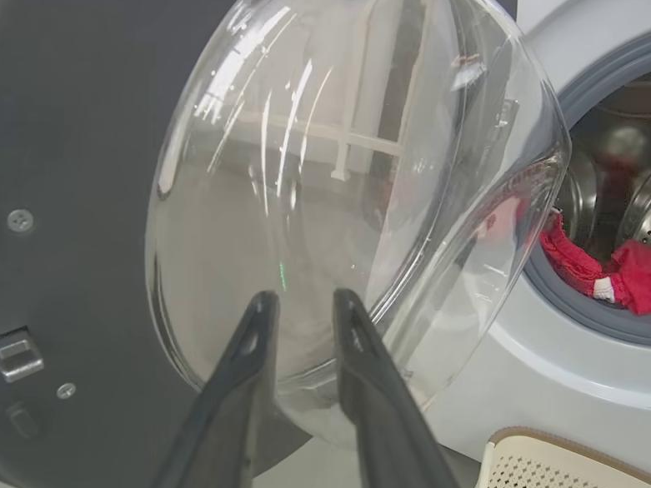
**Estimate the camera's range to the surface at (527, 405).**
547 millimetres.

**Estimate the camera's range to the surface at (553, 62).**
419 millimetres.

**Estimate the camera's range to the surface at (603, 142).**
727 millimetres.

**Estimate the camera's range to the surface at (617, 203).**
742 millimetres.

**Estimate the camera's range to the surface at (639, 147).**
707 millimetres.

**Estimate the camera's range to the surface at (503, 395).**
556 millimetres.

